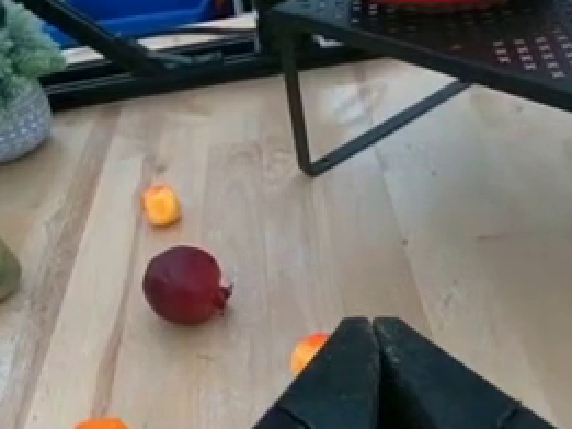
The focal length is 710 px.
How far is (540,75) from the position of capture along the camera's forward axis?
0.353 metres

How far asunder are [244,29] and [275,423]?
775 millimetres

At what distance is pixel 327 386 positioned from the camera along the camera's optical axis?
7.9cm

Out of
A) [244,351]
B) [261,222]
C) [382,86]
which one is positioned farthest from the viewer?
[382,86]

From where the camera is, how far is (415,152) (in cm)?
57.0

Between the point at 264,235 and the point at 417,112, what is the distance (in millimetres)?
199

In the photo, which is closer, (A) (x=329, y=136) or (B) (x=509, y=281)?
(B) (x=509, y=281)

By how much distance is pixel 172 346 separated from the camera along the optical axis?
17.05 inches

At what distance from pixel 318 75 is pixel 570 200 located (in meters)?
0.309

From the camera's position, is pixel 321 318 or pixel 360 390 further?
pixel 321 318

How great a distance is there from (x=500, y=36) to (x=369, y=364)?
0.350 metres

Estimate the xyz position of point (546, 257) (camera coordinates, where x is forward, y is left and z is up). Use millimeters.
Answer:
(444, -165, -27)

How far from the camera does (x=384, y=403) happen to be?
0.084 m

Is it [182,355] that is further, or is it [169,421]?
[182,355]

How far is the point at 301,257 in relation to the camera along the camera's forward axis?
48.3 cm

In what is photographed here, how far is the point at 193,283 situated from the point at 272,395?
84mm

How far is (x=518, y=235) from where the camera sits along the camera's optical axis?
46.6 cm

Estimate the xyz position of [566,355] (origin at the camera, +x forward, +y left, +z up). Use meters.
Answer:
(0.378, -0.152, -0.077)

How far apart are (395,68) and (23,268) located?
0.396 metres

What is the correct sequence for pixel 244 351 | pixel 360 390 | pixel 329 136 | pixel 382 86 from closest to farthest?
pixel 360 390 < pixel 244 351 < pixel 329 136 < pixel 382 86

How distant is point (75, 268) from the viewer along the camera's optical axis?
514mm

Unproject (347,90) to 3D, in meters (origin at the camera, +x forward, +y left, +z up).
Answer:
(0.678, -0.059, 0.118)

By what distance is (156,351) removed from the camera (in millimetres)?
431
